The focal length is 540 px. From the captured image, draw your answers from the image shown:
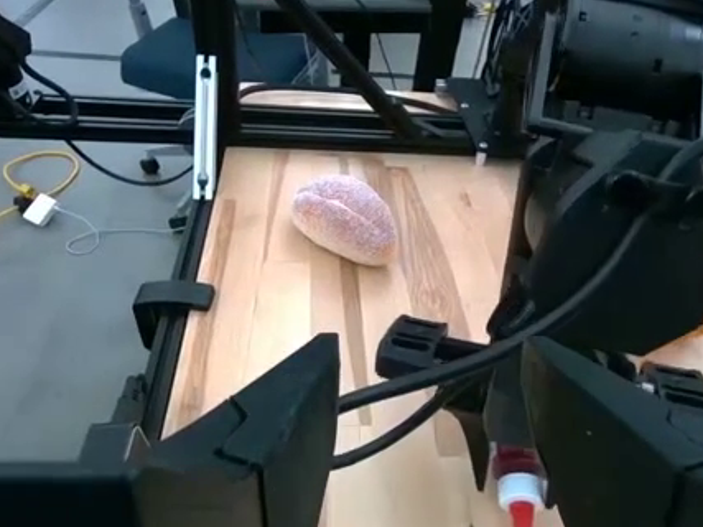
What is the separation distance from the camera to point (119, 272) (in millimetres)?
1716

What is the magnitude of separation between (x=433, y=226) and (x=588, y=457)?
1.603 feet

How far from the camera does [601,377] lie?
82 mm

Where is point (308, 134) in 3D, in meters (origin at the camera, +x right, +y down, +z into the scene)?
(-0.051, -0.157, 0.654)

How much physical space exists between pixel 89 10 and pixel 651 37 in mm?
4037

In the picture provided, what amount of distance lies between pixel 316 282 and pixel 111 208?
1705 mm

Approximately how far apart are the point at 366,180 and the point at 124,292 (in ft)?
4.14

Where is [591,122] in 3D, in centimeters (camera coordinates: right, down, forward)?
(10.5, -6.2, 22.8)

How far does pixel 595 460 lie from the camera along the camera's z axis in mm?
75

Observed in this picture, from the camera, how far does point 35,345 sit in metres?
1.49

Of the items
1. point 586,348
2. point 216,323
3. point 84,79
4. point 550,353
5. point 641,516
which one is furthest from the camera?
point 84,79

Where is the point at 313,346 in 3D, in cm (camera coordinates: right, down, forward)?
(-0.7, 1.5, 10.0)

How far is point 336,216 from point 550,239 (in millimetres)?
310

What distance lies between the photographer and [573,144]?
0.21 metres

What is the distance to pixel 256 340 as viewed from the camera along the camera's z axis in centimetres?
42.8

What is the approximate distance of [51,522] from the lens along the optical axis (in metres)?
0.04

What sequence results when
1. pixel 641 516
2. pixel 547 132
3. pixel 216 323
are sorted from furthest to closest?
pixel 216 323
pixel 547 132
pixel 641 516

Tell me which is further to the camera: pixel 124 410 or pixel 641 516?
pixel 124 410

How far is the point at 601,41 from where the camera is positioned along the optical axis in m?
0.22

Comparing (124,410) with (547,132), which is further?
(124,410)

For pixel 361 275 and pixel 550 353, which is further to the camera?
pixel 361 275

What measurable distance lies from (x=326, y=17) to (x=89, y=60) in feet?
8.35

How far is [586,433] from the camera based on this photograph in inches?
3.04
